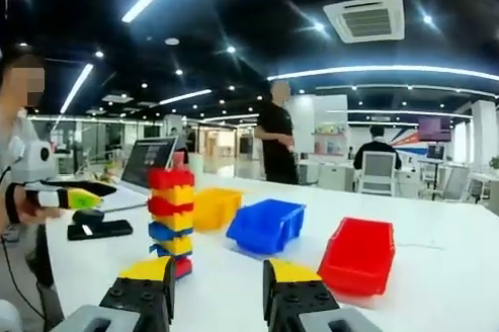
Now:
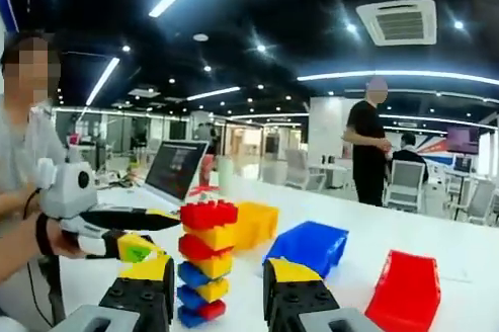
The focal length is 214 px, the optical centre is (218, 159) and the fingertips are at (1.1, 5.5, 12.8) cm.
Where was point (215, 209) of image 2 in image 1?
[175, 172]
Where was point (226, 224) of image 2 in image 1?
[184, 185]
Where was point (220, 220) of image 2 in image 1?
[179, 181]
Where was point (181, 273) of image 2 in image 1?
[150, 232]
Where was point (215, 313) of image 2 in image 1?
[182, 269]
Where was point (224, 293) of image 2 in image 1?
[188, 249]
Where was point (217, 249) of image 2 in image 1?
[177, 205]
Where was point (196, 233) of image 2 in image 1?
[160, 194]
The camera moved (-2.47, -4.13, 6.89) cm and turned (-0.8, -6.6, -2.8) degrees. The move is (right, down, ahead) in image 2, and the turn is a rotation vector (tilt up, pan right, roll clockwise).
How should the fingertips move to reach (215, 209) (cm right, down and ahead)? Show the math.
Match in image 1: (175, 172)
Lens distortion: small
Without the rotation = (175, 172) rotated by (0.8, 6.6, 2.8) degrees = (200, 167)
Disparity in y = 167 - 209 = -42 px
Pixels from centre = 167 - 159 = 8 px
Depth = (focal length × move down - pixels from centre × move ahead) / disparity = (214 × (-4.13) - 8 × 6.89) / (-42) = (-883.82 - 55.12) / (-42) = -938.94 / (-42) = 22.4 cm
Right of the camera = (x - centre x) × depth / focal length = (215 - 218) × 22.4 / 214 = -0.3 cm
Down from the camera = (y - centre y) × depth / focal length = (209 - 159) × 22.4 / 214 = 5.2 cm
Offset = (right, down, depth) - fingertips = (-0.3, 5.2, 22.4) - (1.1, 5.5, 12.8) = (-1.4, -0.3, 9.6) cm
Would the fingertips close on that exact spot? no
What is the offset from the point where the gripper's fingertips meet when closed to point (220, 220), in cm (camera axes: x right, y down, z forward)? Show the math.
Match in image 1: (179, 181)
Lens distortion: small
Without the rotation = (179, 181) rotated by (0.8, 6.6, 2.8) degrees = (203, 176)
Disparity in y = 176 - 220 = -44 px
Pixels from centre = 176 - 159 = 17 px
Depth = (focal length × move down - pixels from centre × move ahead) / disparity = (214 × (-4.13) - 17 × 6.89) / (-44) = (-883.82 - 117.13) / (-44) = -1000.95 / (-44) = 22.7 cm
Right of the camera = (x - centre x) × depth / focal length = (220 - 218) × 22.7 / 214 = 0.2 cm
Down from the camera = (y - centre y) × depth / focal length = (220 - 159) × 22.7 / 214 = 6.5 cm
Offset = (right, down, depth) - fingertips = (0.2, 6.5, 22.7) - (1.1, 5.5, 12.8) = (-0.9, 1.0, 9.9) cm
Would the fingertips close on that exact spot? no
